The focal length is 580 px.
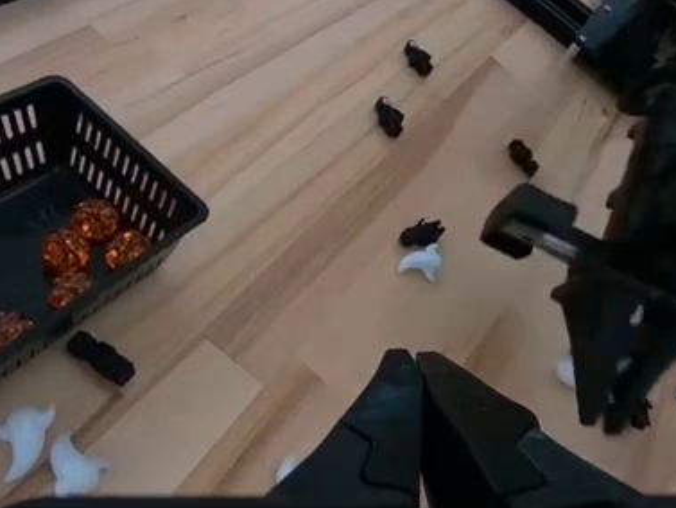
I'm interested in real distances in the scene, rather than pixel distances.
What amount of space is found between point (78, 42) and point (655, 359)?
0.41 m

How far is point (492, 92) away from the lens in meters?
0.55

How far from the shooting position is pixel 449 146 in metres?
0.48

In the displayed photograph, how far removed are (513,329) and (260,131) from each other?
225 mm

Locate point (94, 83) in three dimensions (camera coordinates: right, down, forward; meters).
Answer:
(-0.157, -0.110, 0.389)

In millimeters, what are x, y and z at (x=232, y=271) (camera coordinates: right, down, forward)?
(-62, 11, 348)

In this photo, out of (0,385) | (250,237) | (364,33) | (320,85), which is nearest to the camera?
(0,385)

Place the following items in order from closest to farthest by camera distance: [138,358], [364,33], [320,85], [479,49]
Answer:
1. [138,358]
2. [320,85]
3. [364,33]
4. [479,49]

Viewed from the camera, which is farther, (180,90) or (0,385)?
(180,90)

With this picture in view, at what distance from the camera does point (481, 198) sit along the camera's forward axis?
18.02 inches

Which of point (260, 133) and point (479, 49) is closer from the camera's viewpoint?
point (260, 133)

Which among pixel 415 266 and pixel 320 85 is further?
pixel 320 85

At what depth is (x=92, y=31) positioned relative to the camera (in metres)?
0.41

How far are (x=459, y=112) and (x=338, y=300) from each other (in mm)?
239

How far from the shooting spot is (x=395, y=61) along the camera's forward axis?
0.52 meters

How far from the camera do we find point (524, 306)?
41.2cm

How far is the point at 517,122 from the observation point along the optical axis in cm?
53.3

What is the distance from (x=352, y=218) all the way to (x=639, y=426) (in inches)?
9.57

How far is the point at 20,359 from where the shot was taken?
26.2 centimetres

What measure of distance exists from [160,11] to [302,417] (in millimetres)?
320

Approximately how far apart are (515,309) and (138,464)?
0.866ft

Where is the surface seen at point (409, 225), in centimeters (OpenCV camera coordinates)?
(5.2, -2.0, 41.6)

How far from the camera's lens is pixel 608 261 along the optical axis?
0.29 metres
